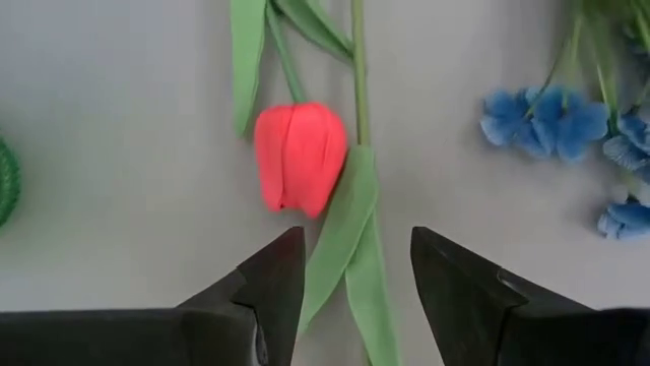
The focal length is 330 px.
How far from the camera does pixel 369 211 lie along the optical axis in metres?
0.136

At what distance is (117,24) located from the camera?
146 millimetres

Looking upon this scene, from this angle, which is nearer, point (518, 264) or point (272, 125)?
point (272, 125)

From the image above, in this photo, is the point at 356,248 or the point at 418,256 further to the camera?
the point at 356,248

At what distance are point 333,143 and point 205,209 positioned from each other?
0.219ft

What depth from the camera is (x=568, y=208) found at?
0.155 m

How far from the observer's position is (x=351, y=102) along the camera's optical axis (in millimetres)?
151

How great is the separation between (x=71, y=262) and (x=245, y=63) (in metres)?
0.114

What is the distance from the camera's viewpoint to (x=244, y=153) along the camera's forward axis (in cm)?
14.8

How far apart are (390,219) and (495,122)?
0.213 ft

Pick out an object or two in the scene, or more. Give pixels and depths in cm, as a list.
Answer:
- red tulip [300,158]: 12.3 cm
- long green leaf [345,229]: 13.8 cm

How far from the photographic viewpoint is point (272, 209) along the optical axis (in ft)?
0.444

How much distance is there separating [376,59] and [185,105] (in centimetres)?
8.9

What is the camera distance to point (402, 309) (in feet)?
0.489

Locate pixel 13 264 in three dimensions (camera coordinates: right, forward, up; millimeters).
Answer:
(-135, 140, -34)

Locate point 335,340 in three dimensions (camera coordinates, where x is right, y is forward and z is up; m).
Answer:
(0.003, 0.147, -0.069)

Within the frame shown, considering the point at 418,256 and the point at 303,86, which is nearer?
the point at 418,256

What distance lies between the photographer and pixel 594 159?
15.6 centimetres
